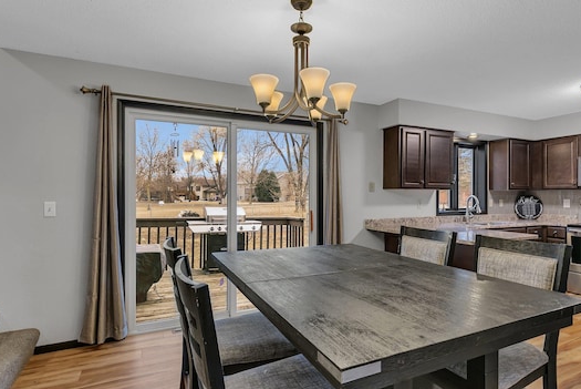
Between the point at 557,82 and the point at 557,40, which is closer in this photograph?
the point at 557,40

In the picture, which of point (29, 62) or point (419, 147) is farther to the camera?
point (419, 147)

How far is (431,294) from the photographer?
1.39 meters

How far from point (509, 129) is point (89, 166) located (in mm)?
5089

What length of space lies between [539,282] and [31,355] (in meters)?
3.40

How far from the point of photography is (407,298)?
4.38 ft

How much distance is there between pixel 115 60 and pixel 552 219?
5.80m

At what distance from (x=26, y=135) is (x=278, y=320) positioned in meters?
2.74

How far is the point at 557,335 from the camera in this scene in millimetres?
1522

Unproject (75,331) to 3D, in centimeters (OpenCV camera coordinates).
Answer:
(-175, 112, 295)

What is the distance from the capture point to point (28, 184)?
2.83 meters

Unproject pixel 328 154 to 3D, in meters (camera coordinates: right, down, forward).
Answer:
(0.42, -0.43, 3.86)

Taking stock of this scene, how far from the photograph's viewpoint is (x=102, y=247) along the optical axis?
292 cm

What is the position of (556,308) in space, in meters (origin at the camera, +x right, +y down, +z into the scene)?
(0.92, 0.39, 1.18)

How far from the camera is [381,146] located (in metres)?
4.27

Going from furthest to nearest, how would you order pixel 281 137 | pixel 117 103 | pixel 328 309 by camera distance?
pixel 281 137
pixel 117 103
pixel 328 309

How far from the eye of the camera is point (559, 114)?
4697 mm

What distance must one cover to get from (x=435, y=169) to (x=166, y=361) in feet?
11.4

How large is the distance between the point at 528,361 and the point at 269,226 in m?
2.72

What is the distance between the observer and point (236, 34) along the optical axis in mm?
2510

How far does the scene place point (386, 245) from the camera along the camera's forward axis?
417cm

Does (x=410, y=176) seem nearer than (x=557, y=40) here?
No

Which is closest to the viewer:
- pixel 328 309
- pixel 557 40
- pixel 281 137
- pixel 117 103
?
pixel 328 309
